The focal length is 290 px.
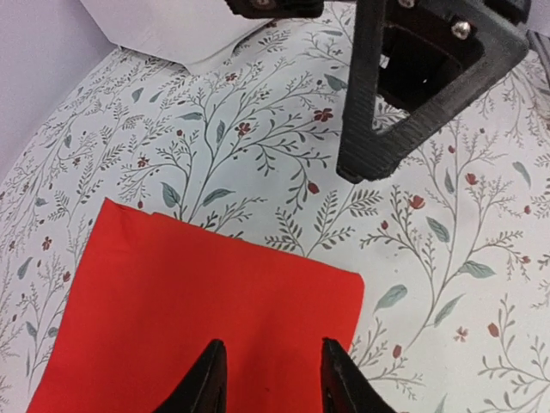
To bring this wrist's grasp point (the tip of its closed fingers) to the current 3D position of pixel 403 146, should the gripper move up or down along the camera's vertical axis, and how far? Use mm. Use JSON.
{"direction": "up", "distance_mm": 70}

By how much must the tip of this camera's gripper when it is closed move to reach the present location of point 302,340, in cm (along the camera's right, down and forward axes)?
(1.7, 3.0, 6.7)

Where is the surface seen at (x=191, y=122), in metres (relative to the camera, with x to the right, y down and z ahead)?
(-0.084, -0.082, 0.286)

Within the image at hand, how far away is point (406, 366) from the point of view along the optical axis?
0.15 metres

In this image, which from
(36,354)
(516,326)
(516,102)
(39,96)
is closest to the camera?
(516,326)

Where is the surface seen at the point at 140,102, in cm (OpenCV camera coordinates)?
(-16.6, -12.5, 32.8)

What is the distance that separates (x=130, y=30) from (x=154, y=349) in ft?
1.23

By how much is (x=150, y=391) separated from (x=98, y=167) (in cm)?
23.7

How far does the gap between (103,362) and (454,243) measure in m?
0.27

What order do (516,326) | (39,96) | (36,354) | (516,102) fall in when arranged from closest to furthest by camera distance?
1. (516,326)
2. (36,354)
3. (516,102)
4. (39,96)

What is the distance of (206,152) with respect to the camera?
10.27 inches

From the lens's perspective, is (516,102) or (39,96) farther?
(39,96)

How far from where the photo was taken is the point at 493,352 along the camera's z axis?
0.445 feet

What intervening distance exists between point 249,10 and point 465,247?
0.21 meters

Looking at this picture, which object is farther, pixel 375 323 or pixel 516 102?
pixel 516 102

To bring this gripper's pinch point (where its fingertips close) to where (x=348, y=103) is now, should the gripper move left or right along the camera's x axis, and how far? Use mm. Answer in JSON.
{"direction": "right", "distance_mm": 24}

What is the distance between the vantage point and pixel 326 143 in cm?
24.0

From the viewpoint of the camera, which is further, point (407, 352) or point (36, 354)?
point (36, 354)

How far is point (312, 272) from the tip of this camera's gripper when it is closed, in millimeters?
90

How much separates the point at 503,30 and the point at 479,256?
15.9cm

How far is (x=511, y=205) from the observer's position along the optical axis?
0.18 metres

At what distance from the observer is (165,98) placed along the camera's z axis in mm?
320

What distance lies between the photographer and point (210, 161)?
25.4cm

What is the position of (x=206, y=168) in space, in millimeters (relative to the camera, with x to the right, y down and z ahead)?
(-58, -30, 251)

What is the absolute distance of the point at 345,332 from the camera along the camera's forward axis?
160 millimetres

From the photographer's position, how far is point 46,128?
369 millimetres

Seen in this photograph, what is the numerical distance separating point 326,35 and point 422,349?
0.35m
